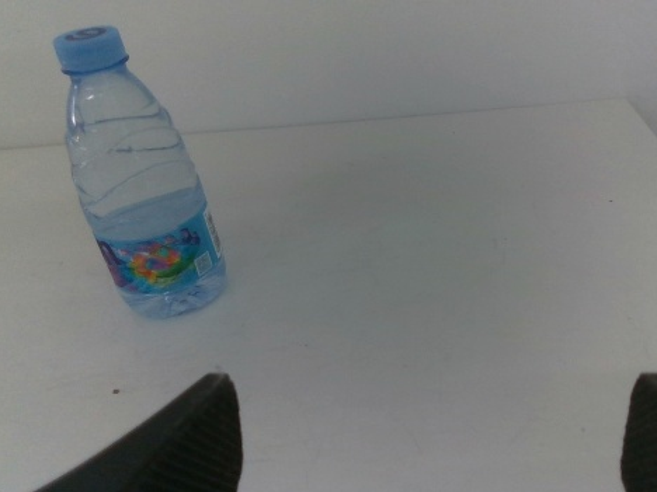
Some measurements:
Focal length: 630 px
[request] the bottle at 138,184, width
[reply] Probably around 5.9 cm.
[request] I need the length of the bottle at 138,184.
[reply] around 16.1 cm
[request] Checking: how far is the bottle at 138,184 from my camera right now?
[reply] It's about 33.6 cm away.
[request] i need the depth for the blue label at 156,265
[reply] 35.7 cm, roughly.
